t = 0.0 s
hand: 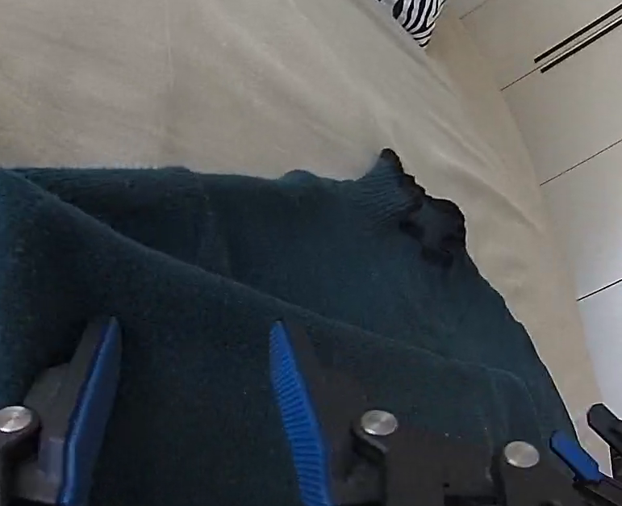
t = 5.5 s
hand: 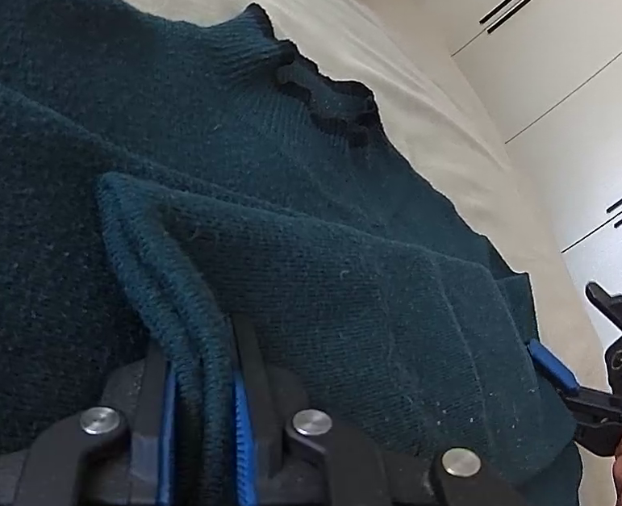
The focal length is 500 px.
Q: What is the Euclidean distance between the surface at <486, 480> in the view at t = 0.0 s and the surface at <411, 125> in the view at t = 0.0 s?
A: It comes to 374 mm.
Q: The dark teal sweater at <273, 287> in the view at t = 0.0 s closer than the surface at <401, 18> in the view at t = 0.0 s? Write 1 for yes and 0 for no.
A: 1
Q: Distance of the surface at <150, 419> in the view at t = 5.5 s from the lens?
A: The depth is 78 mm.
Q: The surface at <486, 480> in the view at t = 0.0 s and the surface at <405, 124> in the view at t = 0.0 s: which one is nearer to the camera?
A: The surface at <486, 480> in the view at t = 0.0 s is nearer the lens.
